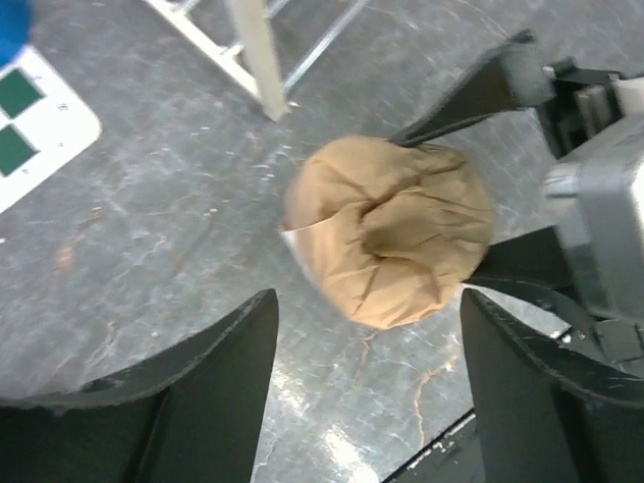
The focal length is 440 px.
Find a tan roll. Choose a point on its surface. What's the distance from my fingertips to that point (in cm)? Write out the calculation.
Where the fingertips would meet: pixel (370, 301), depth ≈ 14.9 cm
Tan roll: pixel (390, 229), depth ≈ 22.1 cm
Forward = object depth − fingertip depth = 22.1 − 14.9 = 7.2 cm
Right of the fingertips ≈ 0.9 cm
Down from the fingertips ≈ -2.7 cm
Total distance = √(forward² + right² + down²) = √(7.2² + 0.9² + (-2.7)²) = 7.7 cm
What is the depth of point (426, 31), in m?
0.439
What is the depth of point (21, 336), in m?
0.378
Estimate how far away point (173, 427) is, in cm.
6.9
